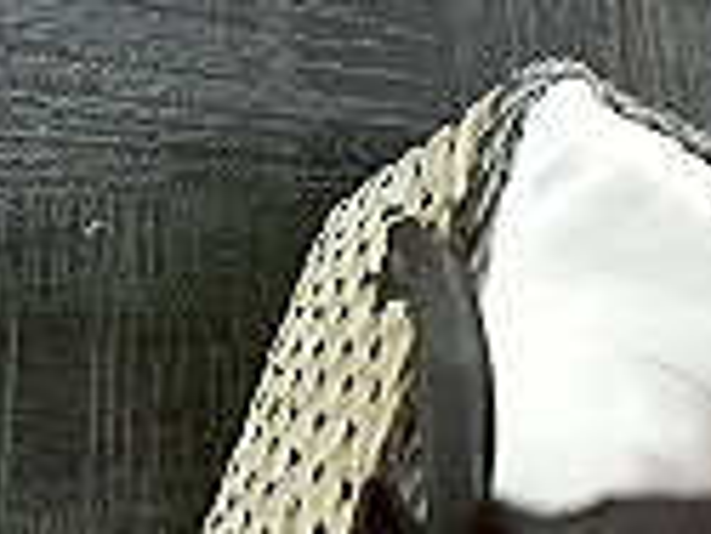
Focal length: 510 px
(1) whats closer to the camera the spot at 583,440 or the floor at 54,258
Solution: The floor at 54,258 sits closer.
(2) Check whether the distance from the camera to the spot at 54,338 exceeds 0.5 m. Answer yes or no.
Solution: No
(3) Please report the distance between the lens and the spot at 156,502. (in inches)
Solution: 10.3 in or so.
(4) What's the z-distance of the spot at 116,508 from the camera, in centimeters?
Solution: That's 25.3 cm.
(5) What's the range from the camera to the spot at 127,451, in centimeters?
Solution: 25.9 cm, roughly.
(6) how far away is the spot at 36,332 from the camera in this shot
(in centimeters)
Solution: The spot at 36,332 sits about 25.2 cm away.
